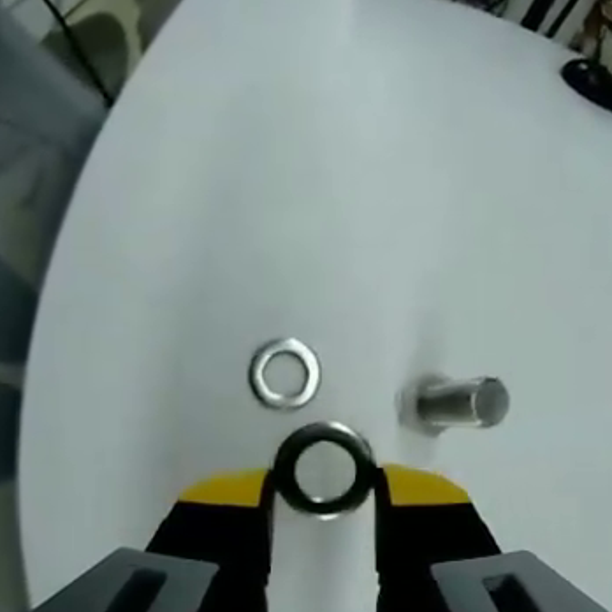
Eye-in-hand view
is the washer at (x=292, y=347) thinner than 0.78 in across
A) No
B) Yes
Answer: A)
